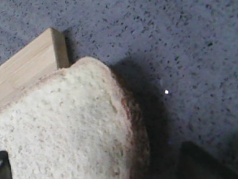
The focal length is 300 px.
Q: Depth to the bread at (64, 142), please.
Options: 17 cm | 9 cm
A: 17 cm
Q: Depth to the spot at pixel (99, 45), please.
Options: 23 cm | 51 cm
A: 23 cm
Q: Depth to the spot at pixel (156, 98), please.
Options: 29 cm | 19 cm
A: 19 cm
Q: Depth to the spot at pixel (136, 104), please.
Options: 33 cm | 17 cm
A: 17 cm
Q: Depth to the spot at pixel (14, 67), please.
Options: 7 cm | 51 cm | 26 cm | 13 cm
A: 26 cm
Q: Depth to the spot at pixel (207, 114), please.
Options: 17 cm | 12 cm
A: 17 cm
